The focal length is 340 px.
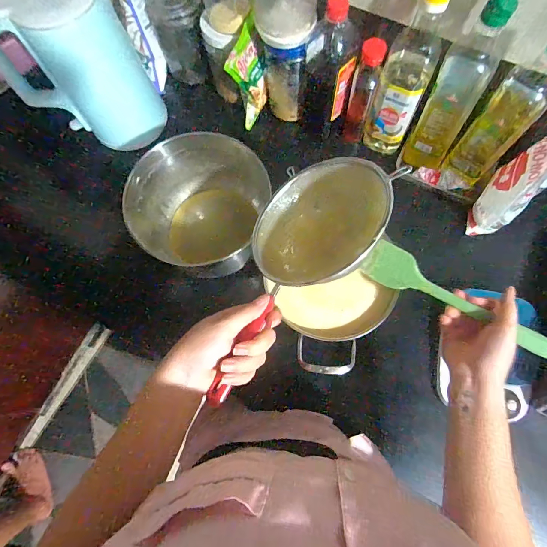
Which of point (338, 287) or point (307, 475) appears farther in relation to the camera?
point (338, 287)

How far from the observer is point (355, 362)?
1.624 feet

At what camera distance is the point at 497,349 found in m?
0.376

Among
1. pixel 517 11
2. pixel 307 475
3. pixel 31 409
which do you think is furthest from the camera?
pixel 31 409

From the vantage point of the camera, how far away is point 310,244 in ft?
1.450

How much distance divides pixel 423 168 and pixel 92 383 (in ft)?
4.549

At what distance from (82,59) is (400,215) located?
0.626 metres

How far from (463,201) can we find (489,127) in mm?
136

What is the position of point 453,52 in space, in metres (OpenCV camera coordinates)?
(0.266, -0.325, 0.491)

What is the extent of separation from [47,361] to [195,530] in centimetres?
117.6

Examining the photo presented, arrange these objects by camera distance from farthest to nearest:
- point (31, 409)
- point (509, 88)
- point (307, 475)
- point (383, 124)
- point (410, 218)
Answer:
point (31, 409) > point (410, 218) > point (383, 124) > point (509, 88) > point (307, 475)

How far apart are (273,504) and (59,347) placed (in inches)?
46.48

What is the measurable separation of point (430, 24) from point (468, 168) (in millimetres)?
235

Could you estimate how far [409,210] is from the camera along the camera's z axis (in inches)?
26.14

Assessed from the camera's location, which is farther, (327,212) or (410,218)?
(410,218)

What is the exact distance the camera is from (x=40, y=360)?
1.130 metres

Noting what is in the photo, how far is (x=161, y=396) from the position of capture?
32.9cm

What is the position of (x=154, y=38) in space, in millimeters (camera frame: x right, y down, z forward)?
(-225, -448, 670)

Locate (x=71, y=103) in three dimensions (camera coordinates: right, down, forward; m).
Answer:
(-0.354, -0.301, 0.631)

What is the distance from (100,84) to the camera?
633mm

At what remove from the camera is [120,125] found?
0.698 m

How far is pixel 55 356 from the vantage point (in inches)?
46.65

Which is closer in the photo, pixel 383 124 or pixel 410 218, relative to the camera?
pixel 383 124
